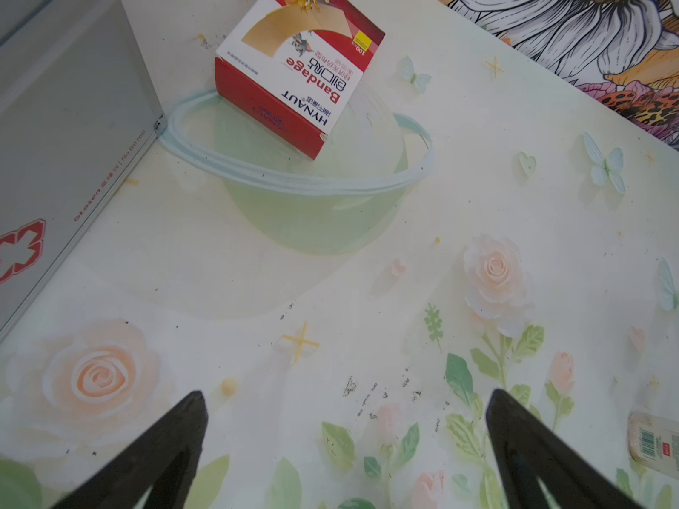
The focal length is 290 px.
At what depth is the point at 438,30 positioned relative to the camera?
1.202 ft

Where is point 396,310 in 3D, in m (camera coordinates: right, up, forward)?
(0.058, -0.053, 0.288)

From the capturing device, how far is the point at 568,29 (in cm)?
38.0

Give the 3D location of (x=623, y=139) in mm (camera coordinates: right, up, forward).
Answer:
(501, 190, 480)

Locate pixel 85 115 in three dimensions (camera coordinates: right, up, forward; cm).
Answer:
(-13.7, 7.0, 15.8)

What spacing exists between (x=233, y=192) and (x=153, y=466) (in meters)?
0.210

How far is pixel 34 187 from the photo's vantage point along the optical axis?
0.499 feet

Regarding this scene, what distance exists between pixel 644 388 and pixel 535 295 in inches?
9.28

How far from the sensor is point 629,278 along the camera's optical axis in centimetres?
42.7

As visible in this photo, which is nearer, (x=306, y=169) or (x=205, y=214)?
(x=205, y=214)

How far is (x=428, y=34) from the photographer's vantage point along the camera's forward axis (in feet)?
1.180

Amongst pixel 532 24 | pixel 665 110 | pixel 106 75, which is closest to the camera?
pixel 106 75

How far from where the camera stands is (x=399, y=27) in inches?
13.62

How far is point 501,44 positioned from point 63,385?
0.600m

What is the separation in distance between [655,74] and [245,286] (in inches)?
26.09

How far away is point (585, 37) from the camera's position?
0.385m

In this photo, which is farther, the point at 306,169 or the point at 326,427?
the point at 306,169

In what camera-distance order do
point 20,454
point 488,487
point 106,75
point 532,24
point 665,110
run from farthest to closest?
point 665,110 → point 532,24 → point 488,487 → point 20,454 → point 106,75

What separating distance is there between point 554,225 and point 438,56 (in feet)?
0.877

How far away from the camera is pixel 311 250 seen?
0.881ft

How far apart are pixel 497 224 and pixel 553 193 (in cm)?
12.7

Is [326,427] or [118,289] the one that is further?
[326,427]

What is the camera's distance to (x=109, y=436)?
8.04 inches
